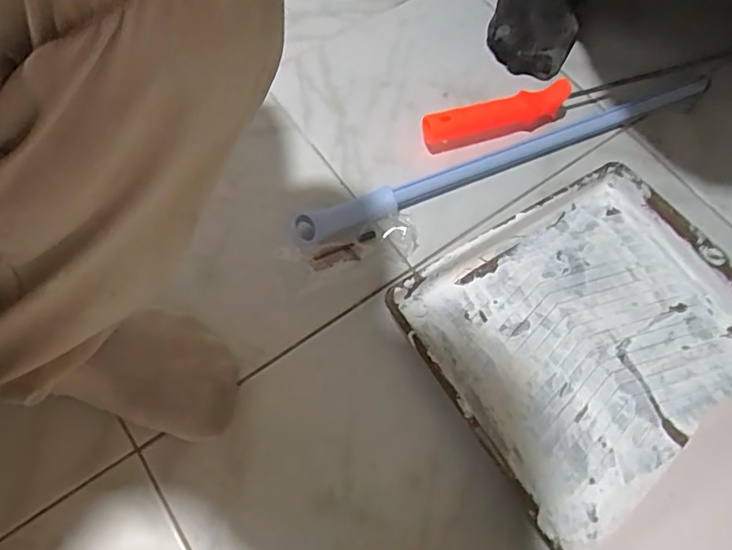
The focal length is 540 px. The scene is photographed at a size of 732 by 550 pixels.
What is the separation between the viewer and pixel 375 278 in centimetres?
53.8

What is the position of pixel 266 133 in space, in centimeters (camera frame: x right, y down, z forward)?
(-11.1, -15.7, 60.2)

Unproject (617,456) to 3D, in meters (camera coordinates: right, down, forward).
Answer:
(0.210, 0.152, 0.451)

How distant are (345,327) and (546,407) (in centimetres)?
19.2

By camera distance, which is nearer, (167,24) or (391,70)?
(167,24)

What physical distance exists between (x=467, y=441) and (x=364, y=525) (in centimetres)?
11.0

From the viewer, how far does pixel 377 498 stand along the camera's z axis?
455 mm

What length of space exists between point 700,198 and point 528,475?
0.36 m

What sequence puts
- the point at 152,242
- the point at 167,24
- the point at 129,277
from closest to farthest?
the point at 167,24 < the point at 152,242 < the point at 129,277

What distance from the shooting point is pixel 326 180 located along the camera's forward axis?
583 millimetres

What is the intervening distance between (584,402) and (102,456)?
422 millimetres

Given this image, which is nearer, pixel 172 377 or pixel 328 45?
pixel 172 377

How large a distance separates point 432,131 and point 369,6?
21.4 centimetres

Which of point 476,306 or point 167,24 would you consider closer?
point 167,24

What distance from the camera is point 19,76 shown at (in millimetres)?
164

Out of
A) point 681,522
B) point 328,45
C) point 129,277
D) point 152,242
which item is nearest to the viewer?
point 152,242

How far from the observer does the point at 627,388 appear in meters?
0.47

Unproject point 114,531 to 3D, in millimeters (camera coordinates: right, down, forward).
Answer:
(-207, 211, 444)

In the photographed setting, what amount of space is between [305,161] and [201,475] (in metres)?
0.33

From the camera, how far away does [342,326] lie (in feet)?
1.69

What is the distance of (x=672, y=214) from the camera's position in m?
0.51

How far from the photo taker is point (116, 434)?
1.565 feet

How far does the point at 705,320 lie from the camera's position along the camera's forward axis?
50.1cm
